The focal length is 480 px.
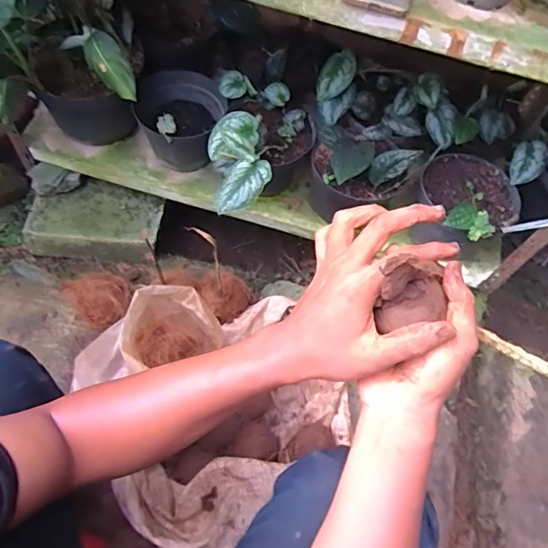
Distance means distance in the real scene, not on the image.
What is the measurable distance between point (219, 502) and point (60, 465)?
1.330ft

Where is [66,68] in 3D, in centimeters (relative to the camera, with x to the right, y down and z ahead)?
(-37.8, -37.6, 87.4)

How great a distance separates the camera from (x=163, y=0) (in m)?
0.91

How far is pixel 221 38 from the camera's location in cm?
93.4

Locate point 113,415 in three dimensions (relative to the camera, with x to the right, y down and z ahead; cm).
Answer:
(-14.3, 12.6, 42.7)

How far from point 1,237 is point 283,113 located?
0.65 metres

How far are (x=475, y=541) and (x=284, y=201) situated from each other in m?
0.74

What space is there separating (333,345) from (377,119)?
67.5 centimetres

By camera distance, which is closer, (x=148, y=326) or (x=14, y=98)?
(x=148, y=326)

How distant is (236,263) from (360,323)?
2.239 ft

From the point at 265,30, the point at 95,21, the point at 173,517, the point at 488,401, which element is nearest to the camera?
the point at 173,517

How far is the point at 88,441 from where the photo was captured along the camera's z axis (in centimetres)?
42.2

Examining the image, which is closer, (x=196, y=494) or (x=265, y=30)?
(x=196, y=494)

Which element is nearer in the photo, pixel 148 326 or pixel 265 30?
pixel 148 326

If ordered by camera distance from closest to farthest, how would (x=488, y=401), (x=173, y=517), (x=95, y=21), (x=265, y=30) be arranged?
1. (x=173, y=517)
2. (x=95, y=21)
3. (x=265, y=30)
4. (x=488, y=401)

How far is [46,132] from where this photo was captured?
0.95m

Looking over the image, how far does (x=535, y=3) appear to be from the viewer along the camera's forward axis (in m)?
0.59

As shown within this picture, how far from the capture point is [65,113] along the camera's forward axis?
0.86 m

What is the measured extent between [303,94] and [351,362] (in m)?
0.79

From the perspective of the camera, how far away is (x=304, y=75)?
982 mm

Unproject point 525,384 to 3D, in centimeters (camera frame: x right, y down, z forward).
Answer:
(51.6, 22.7, 98.1)

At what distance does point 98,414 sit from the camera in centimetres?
42.8

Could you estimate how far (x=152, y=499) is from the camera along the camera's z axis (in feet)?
2.41
